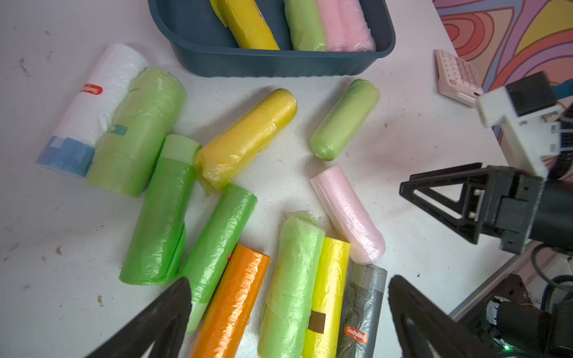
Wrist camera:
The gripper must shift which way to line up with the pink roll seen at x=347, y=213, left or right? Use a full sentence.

In the photo, the pink roll seen at x=347, y=213 is found to the right of the gripper.

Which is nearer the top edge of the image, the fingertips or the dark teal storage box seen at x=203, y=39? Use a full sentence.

The dark teal storage box seen at x=203, y=39 is closer to the top edge than the fingertips.

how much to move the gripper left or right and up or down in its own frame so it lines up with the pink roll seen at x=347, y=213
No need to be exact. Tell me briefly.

The gripper should go 0.08 m right and 0.08 m down.

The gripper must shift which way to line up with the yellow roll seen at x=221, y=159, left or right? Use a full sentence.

In the photo, the yellow roll seen at x=221, y=159 is found to the left of the gripper.

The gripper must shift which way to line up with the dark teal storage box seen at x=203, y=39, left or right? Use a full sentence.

In the photo, the dark teal storage box seen at x=203, y=39 is found to the left of the gripper.

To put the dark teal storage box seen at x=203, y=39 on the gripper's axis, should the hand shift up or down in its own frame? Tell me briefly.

It's up.

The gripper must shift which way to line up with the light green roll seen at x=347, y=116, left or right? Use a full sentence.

In the photo, the light green roll seen at x=347, y=116 is found to the right of the gripper.

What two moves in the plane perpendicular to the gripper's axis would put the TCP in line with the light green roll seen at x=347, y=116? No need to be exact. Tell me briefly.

Shift 0.09 m right and 0.03 m up.

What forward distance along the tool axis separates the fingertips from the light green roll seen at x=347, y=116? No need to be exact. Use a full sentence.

Measured along the approach axis, the fingertips are short of the light green roll seen at x=347, y=116 by 0.24 m.

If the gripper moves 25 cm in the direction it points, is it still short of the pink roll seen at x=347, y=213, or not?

No.

